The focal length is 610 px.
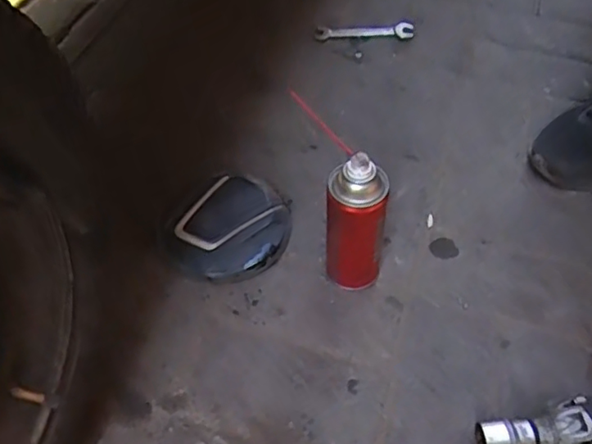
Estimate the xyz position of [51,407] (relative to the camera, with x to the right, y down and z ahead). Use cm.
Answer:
(-18.2, 13.8, 45.6)

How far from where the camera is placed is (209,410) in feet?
1.913

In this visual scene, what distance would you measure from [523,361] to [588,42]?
23.10 inches

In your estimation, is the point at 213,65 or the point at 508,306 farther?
the point at 213,65

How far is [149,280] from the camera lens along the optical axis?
675 millimetres

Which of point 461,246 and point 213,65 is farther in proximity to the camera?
point 213,65

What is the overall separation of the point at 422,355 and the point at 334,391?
0.100 meters

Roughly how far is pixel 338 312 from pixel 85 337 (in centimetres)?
27.3

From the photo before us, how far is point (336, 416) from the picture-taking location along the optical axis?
57.6 cm

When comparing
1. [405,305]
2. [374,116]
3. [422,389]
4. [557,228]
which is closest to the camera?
[422,389]

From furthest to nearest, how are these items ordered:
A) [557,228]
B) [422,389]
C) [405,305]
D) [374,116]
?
1. [374,116]
2. [557,228]
3. [405,305]
4. [422,389]

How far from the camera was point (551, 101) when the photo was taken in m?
0.865

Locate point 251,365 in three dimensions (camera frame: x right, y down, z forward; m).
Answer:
(-0.044, 0.145, 0.611)

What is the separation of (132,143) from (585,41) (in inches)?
28.19

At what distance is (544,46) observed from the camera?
0.937 m

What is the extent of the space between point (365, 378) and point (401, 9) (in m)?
0.650

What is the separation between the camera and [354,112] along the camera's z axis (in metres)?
0.846

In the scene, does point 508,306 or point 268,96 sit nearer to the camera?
point 508,306

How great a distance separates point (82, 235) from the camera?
435 mm

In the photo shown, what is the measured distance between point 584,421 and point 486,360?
0.114 metres

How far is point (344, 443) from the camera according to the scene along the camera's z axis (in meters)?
0.562

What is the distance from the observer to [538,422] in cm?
53.2

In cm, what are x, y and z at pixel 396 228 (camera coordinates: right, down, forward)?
(12.0, 0.7, 71.7)
